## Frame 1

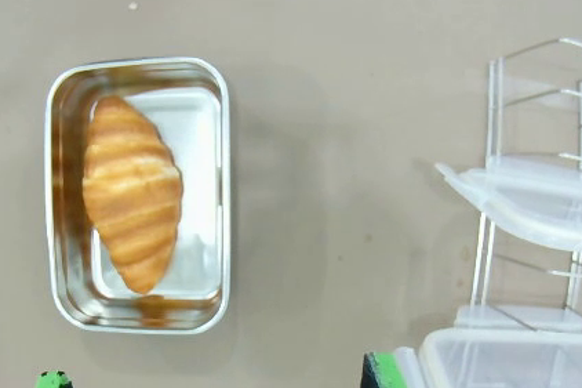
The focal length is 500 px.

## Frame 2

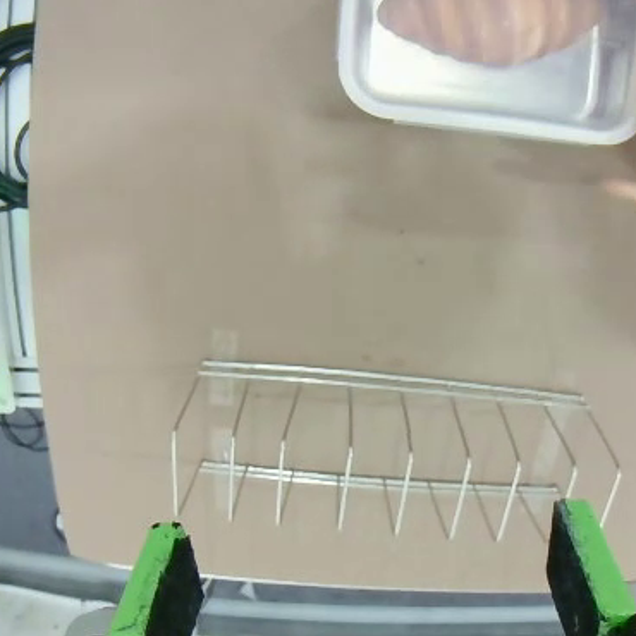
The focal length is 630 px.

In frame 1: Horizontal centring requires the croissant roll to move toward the right.
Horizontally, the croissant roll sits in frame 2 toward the right.
